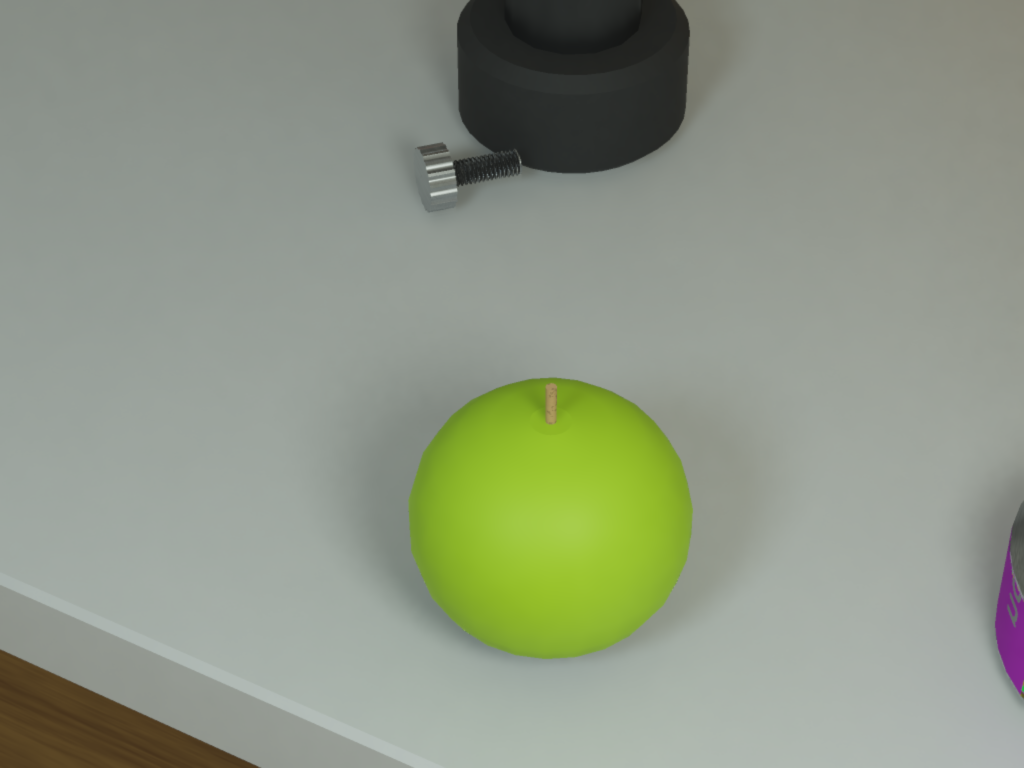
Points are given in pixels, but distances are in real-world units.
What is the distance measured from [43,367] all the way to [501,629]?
17.4 cm

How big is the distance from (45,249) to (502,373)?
14.1 cm

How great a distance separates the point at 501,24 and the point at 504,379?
0.124 metres

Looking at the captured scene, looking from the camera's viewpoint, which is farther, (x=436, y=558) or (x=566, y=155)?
(x=566, y=155)

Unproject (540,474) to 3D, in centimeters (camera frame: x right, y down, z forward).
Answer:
(0.6, 2.0, 52.0)

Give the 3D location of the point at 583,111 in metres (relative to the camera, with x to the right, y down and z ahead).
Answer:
(0.021, -0.079, 0.681)

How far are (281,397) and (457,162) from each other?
0.099m

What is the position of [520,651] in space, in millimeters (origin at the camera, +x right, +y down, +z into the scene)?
(2, 61, 538)

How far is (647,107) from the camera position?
2.259 ft

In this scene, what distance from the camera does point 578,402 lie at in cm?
53.5

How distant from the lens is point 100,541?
58.7 centimetres

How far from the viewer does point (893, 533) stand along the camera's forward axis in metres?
0.588

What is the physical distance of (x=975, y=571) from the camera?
0.578 metres

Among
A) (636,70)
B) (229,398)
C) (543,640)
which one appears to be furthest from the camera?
(636,70)

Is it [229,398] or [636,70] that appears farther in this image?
[636,70]

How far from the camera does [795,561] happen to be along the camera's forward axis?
1.905 ft

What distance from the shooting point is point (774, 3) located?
76.9 cm

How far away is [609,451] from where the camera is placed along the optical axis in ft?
1.723

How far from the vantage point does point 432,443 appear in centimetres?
54.4

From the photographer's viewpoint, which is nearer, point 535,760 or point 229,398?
point 535,760

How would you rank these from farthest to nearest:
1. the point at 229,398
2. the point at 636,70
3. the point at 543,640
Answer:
the point at 636,70 > the point at 229,398 > the point at 543,640

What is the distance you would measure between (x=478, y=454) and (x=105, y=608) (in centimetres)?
10.7

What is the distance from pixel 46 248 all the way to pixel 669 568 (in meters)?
0.234
